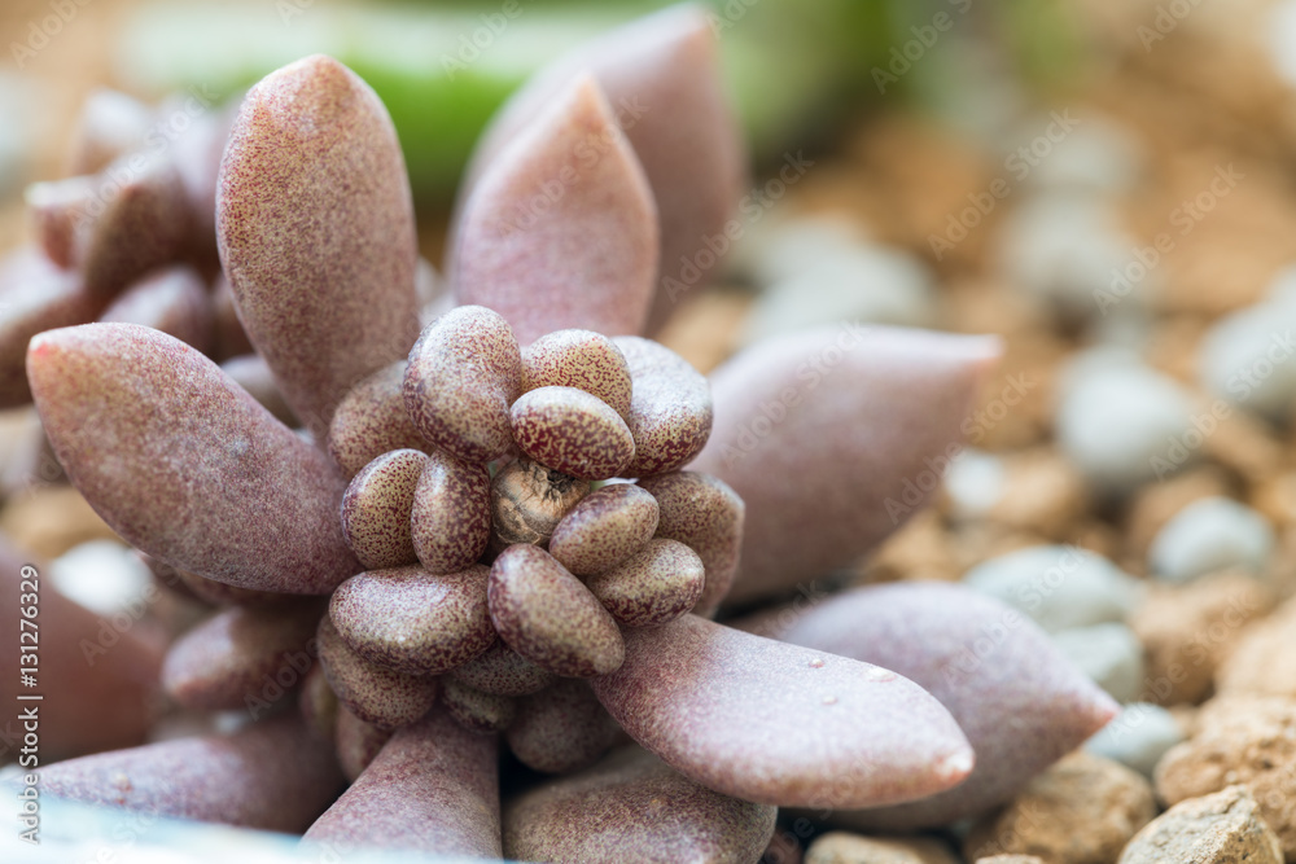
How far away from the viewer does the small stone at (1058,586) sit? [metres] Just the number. 0.102
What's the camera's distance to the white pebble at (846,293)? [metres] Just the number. 0.130
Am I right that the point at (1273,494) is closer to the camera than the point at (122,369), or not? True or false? false
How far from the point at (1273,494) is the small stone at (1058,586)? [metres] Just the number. 0.022
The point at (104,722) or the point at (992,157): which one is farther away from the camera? point at (992,157)
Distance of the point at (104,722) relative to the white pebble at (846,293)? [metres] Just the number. 0.063
